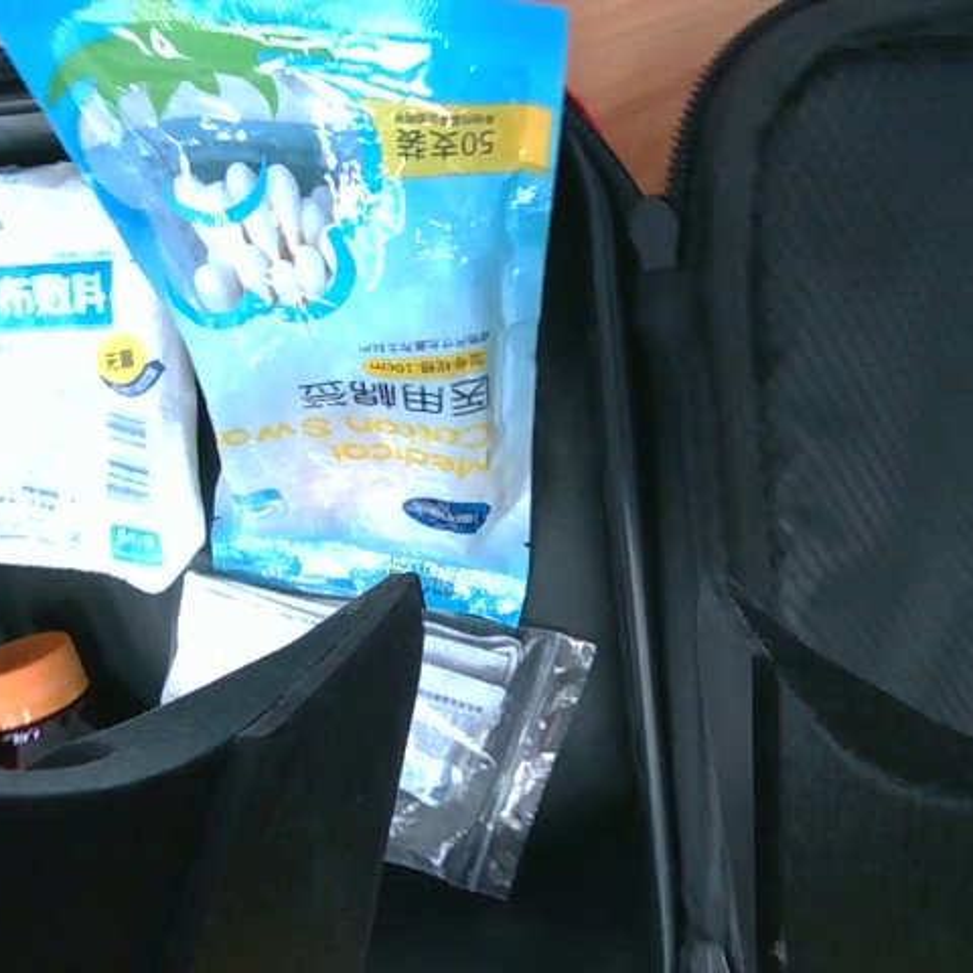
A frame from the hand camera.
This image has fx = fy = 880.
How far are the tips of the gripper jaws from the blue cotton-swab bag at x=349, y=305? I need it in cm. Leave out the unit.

8.0

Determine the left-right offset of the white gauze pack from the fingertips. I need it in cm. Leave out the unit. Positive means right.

-15.0

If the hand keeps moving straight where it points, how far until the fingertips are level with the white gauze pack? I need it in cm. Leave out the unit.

8.0

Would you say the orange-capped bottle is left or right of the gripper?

left

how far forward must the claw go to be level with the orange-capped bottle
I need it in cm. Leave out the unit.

3.0

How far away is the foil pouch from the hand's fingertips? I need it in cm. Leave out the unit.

13.3

